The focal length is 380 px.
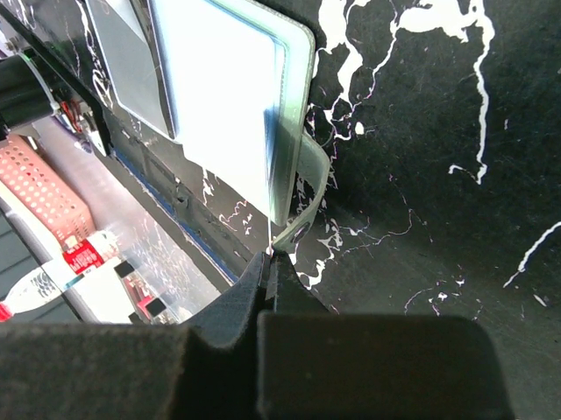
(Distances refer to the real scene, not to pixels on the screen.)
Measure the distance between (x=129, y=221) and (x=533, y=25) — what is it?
51.8 cm

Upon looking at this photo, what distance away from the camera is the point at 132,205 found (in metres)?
0.46

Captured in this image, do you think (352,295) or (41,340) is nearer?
(41,340)

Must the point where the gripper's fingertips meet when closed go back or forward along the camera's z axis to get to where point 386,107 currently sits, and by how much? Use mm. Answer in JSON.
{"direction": "back", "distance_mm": 30}

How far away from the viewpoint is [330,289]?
0.21m

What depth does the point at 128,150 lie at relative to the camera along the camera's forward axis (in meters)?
0.36

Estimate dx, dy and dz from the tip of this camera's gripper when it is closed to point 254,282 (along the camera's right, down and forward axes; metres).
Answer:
(-0.003, 0.001, -0.044)

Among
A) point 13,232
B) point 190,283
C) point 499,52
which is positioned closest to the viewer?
point 499,52

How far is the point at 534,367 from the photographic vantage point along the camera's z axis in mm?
131

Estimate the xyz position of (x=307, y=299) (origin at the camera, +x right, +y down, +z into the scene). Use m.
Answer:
(0.007, 0.022, 0.092)

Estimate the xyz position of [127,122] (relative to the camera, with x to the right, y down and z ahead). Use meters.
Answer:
(-0.123, -0.071, 0.308)

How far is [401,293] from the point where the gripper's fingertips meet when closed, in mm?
62

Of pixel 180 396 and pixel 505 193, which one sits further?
pixel 505 193

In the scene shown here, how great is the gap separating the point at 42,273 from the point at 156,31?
0.68 meters

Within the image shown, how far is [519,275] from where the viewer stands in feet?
0.38

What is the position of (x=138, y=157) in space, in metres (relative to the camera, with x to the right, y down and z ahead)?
(-0.127, -0.047, 0.344)

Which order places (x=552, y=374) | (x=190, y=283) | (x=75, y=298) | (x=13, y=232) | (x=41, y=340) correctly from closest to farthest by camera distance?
1. (x=41, y=340)
2. (x=552, y=374)
3. (x=190, y=283)
4. (x=75, y=298)
5. (x=13, y=232)

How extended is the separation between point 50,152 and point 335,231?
2.339 feet

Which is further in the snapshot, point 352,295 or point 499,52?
point 352,295

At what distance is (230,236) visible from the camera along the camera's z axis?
28.4 cm

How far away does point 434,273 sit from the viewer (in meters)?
0.14

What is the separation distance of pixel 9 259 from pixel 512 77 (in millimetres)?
2739

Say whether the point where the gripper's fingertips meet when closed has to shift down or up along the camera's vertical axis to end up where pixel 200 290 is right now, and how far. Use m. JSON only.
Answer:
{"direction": "down", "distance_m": 0.074}

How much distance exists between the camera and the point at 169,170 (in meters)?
0.30

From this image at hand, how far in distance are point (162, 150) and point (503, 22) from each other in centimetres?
24.1

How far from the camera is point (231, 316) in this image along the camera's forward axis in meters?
0.08

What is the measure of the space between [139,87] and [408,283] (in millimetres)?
174
